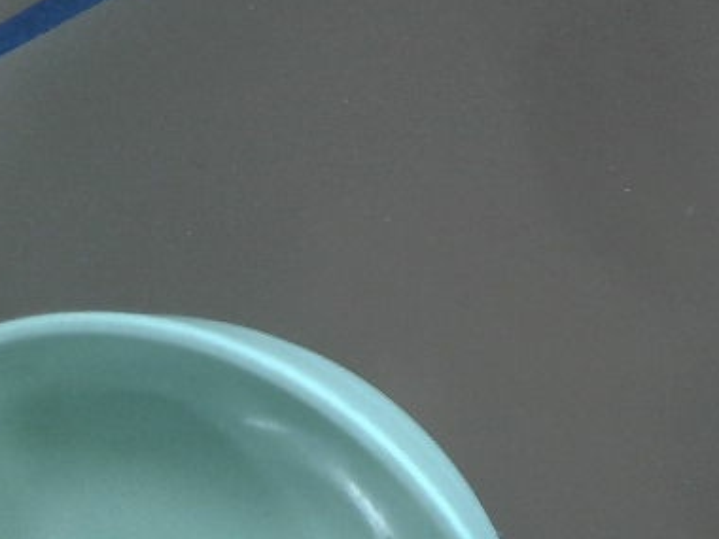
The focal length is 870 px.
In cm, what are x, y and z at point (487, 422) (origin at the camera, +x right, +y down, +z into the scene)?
(4.0, 4.8, 27.5)

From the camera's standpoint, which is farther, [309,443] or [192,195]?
[192,195]

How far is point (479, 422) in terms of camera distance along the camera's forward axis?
0.28 m

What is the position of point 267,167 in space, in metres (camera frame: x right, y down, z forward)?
(-0.029, -0.033, 0.285)

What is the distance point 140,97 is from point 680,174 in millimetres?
176

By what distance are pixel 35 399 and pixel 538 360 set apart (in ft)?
0.46

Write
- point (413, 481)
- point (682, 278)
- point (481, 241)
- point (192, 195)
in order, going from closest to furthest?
point (413, 481)
point (682, 278)
point (481, 241)
point (192, 195)

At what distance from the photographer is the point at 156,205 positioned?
30.5cm

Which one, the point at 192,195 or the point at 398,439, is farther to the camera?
the point at 192,195

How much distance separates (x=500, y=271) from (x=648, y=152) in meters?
0.06

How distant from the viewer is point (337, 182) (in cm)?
27.7

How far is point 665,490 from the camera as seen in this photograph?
0.26 m

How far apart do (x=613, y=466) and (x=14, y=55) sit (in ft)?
0.80

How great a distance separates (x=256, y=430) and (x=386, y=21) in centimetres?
13.0

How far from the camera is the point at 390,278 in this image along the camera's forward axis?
27.7cm

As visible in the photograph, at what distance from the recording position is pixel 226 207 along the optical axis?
11.59 inches

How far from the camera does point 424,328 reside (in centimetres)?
27.6

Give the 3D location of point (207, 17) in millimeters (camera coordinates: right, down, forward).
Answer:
(-48, -80, 282)

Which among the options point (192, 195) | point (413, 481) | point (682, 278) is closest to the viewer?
point (413, 481)

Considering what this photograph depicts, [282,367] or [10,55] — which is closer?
[282,367]

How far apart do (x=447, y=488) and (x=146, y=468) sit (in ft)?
0.22

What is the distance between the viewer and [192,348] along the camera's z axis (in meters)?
0.19

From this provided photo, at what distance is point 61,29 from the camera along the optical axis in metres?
0.30
